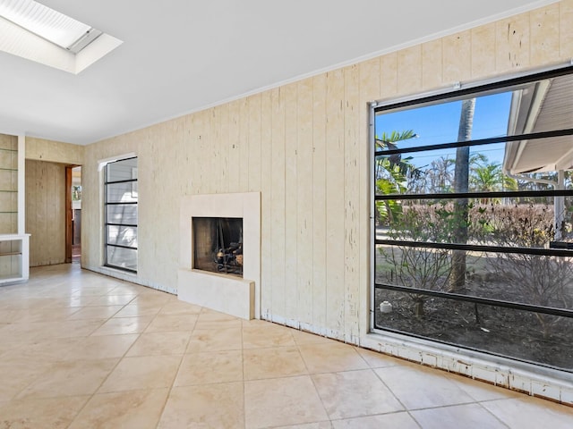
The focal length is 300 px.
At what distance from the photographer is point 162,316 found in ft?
10.6

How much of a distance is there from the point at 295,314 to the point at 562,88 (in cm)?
265

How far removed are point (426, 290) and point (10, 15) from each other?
3.89m

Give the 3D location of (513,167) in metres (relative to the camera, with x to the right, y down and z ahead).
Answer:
(1.54, -0.32, 2.02)

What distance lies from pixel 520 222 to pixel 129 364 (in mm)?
2976

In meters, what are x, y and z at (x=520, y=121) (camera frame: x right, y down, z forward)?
(1.57, -0.62, 2.00)

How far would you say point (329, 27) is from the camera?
2102 mm

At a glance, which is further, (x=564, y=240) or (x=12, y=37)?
(x=12, y=37)

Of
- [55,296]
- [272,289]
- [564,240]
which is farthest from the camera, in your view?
[55,296]

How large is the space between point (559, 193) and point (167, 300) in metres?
3.97

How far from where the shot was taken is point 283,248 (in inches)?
118

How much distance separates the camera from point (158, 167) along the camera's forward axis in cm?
429

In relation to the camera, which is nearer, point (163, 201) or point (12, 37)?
point (12, 37)

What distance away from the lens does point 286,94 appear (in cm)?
297

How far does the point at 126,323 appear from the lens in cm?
306

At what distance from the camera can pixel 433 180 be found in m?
2.34

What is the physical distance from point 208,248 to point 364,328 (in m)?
2.29

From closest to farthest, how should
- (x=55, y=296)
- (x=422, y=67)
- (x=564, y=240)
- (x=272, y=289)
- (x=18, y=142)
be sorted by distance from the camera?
(x=564, y=240), (x=422, y=67), (x=272, y=289), (x=55, y=296), (x=18, y=142)

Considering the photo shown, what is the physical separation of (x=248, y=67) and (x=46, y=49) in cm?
177

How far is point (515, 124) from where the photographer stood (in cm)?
202

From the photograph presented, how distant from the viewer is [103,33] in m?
2.38

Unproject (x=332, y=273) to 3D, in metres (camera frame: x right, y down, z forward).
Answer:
(0.41, 0.53, 2.67)

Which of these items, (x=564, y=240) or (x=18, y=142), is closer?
(x=564, y=240)
